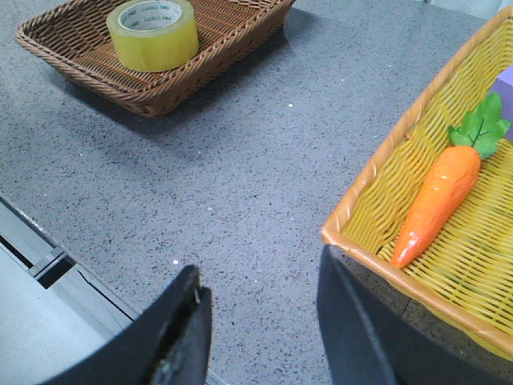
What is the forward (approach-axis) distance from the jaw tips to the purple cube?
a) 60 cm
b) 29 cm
b) 29 cm
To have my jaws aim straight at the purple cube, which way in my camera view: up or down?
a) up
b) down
a) up
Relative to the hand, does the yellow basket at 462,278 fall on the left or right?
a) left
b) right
b) right
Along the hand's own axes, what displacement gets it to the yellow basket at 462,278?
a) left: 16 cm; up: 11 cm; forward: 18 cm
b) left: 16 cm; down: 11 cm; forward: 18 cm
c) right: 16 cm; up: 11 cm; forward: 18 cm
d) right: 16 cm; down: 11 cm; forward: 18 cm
d) right: 16 cm; down: 11 cm; forward: 18 cm
